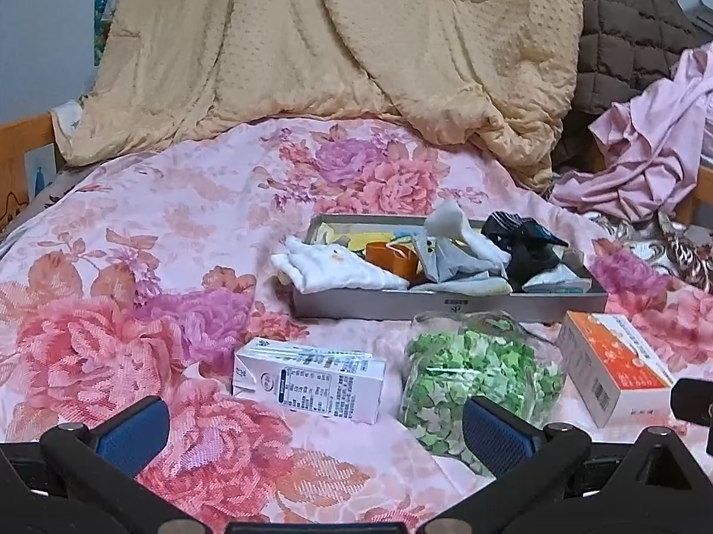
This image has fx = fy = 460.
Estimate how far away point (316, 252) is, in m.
0.46
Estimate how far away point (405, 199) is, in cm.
76.9
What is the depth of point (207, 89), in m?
0.90
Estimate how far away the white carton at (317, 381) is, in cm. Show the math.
Physical size ≈ 11.2 cm
Edges: (234, 369), (382, 391)
Size in the image = √((382 − 234)² + (391 − 369)²) = 150 px
Depth = focal length × physical size / size in the image = 460 × 11.2 / 150 = 34.3 cm
